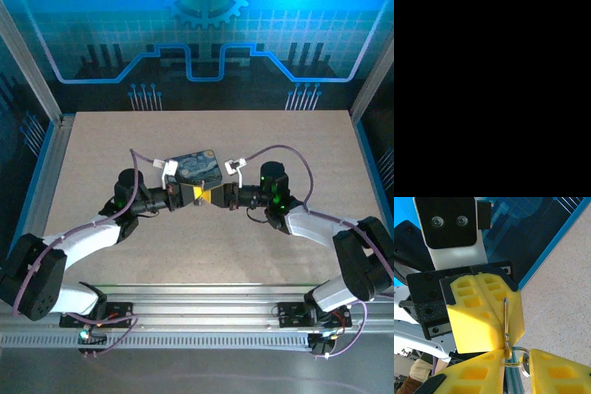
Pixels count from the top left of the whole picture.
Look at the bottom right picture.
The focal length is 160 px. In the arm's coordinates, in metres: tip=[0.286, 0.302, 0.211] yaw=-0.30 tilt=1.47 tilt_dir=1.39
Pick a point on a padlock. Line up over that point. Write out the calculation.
Padlock: pixel (508, 352)
Spot straight below the gripper: (516, 356)
Error right in the image ≈ 0.001 m
Error up in the image ≈ -0.001 m
Image right, in the arm's axes = (cos(yaw), sin(yaw)) = (cos(-0.30), sin(-0.30)) = (0.955, -0.296)
Image up, in the arm's axes = (-sin(yaw), cos(yaw)) = (0.296, 0.955)
Move = error right × image right + error up × image up = 0.001 × (0.955, -0.296) + (-0.001) × (0.296, 0.955) = (0.001, -0.001) m
Goal = tip + move = (0.286, 0.302) + (0.001, -0.001) = (0.287, 0.301) m
Distance to move = √(0.001² + (-0.001)²) = 0.001 m
Already lined up (within 0.02 m)? 0.001 < 0.02, so yes
